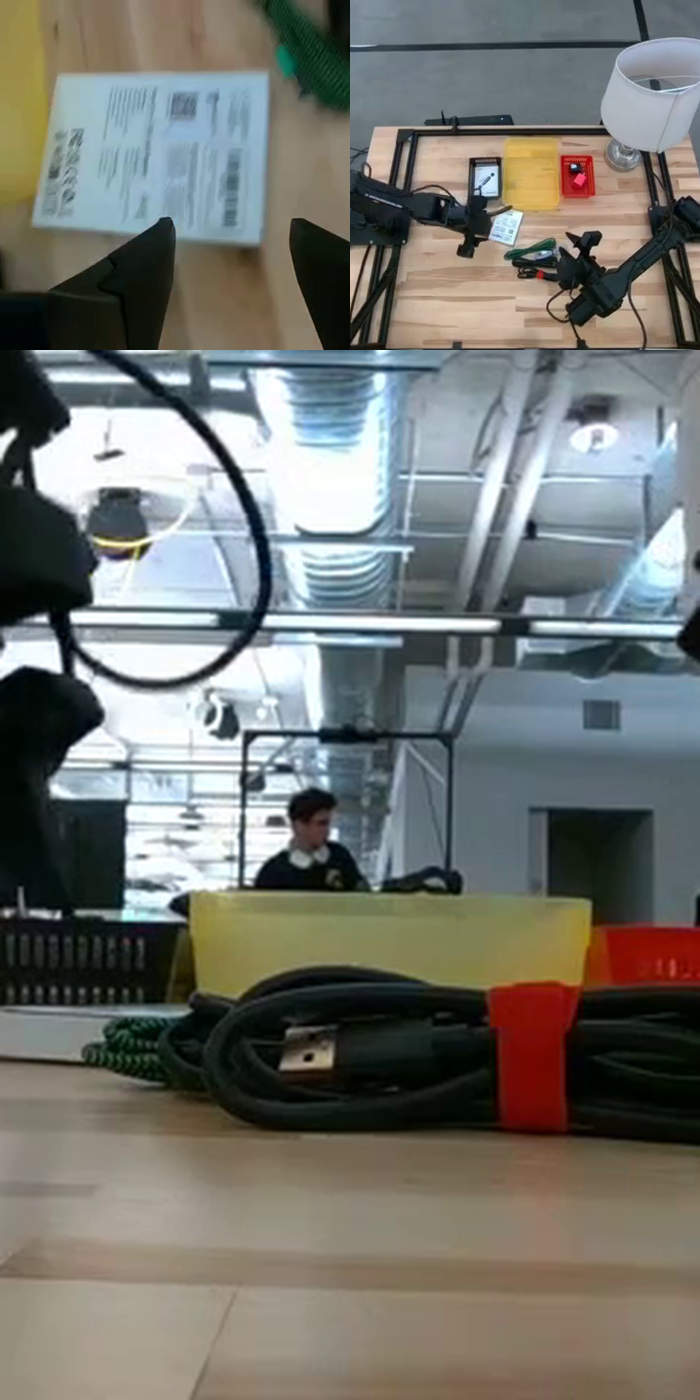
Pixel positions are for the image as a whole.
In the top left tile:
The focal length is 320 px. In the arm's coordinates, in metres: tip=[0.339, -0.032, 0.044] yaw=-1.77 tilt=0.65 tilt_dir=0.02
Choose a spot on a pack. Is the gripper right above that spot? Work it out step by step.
Pack: at (155, 157)
Where the gripper would land: (240, 241)
Gap right in the picture: about -0.040 m
Gap up in the picture: about 0.040 m
Picture right, in the arm's axes = (cos(yaw), sin(yaw)) = (cos(-1.77), sin(-1.77)) = (-0.198, -0.980)
Picture up, in the arm's axes = (-sin(yaw), cos(yaw)) = (0.980, -0.198)
Move = gap right * picture right + gap up * picture up = -0.040 * (-0.198, -0.980) + 0.040 * (0.980, -0.198) = (0.047, 0.031) m
New position = tip + move = (0.339, -0.032) + (0.047, 0.031) = (0.386, -0.001) m
Distance to move = sqrt(0.047^2 + 0.031^2) = 0.056 m
Lined up (within 0.02 m)? 0.056 >= 0.02, so no
